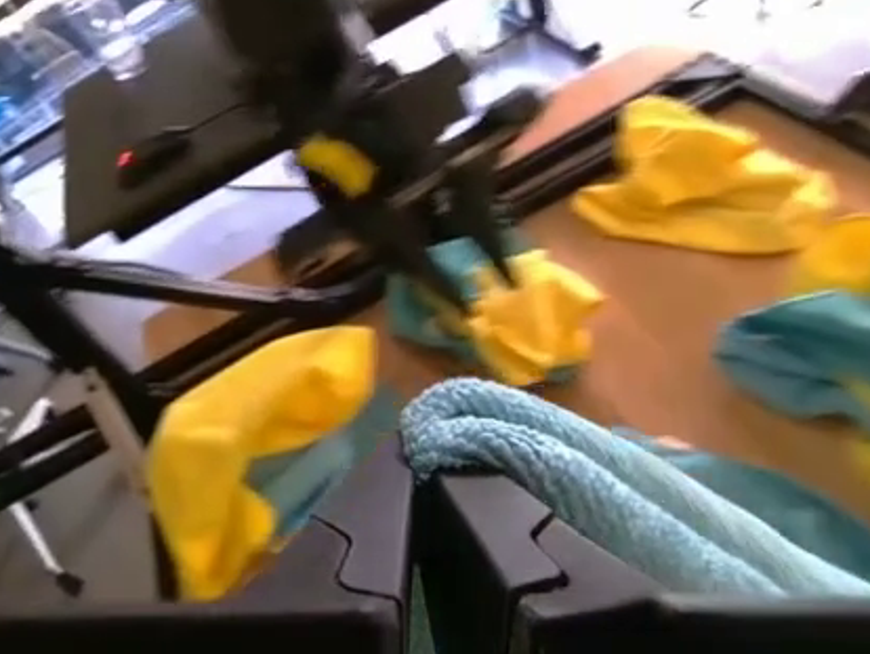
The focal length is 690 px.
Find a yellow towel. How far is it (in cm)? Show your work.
Position in the image: (709, 194)
Endpoints: (685, 245), (735, 127)
Size in pixels = √((735 − 685)² + (245 − 127)²) = 128 px
Actual size ≈ 11.7 cm
Distance = focal length × actual size ÷ size in pixels = 690 × 11.7 ÷ 128 = 63.1 cm
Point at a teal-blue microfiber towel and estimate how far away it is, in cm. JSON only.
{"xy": [797, 512], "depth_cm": 43.7}
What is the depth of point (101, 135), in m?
1.164
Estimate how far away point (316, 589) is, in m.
0.060
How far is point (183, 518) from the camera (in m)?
0.552
